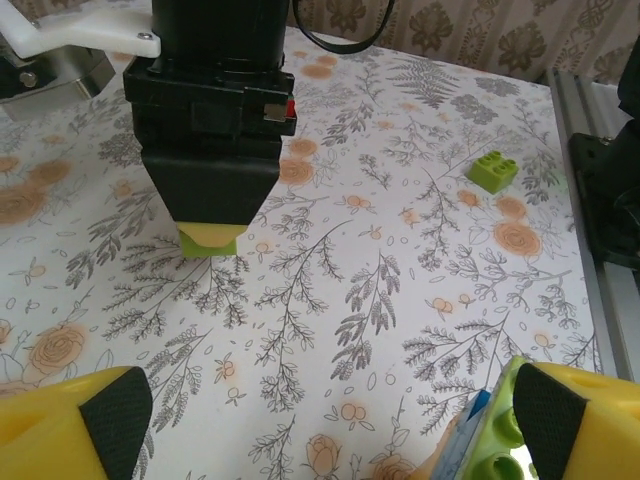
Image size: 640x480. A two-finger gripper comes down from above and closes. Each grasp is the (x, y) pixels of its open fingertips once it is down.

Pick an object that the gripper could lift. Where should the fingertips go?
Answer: [[464, 177], [518, 177]]

